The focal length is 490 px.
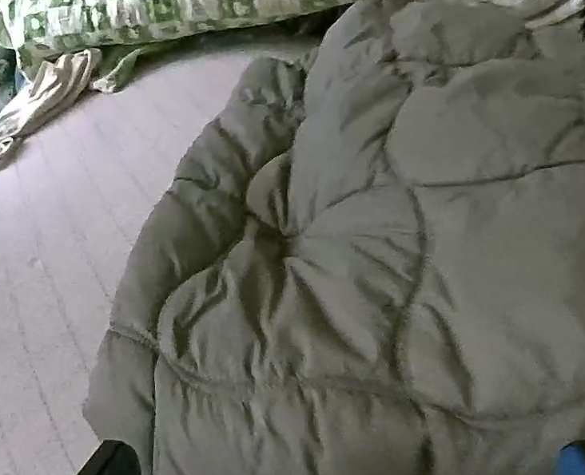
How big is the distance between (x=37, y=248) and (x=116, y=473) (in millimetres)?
335

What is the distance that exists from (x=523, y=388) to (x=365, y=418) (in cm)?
5.1

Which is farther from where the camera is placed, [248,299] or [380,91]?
[380,91]

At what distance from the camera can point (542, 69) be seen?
229 mm

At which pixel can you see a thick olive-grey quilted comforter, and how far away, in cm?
[507, 267], 15.7 cm

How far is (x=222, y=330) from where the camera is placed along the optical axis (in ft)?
0.56

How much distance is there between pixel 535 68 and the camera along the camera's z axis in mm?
229

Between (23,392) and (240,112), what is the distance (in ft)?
0.72

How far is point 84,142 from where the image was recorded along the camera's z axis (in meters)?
0.51

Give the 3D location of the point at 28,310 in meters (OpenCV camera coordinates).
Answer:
(-0.193, 0.046, 0.319)

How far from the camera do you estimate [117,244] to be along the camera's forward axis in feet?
1.18

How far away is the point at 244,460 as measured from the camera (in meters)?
0.15

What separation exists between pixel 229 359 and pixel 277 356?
0.02 meters

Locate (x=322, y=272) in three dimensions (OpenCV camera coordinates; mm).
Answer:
(11, 13, 187)

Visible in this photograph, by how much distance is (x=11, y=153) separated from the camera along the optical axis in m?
0.53

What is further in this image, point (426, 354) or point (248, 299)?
point (248, 299)

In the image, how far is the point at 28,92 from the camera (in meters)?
0.60

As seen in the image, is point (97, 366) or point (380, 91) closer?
point (97, 366)
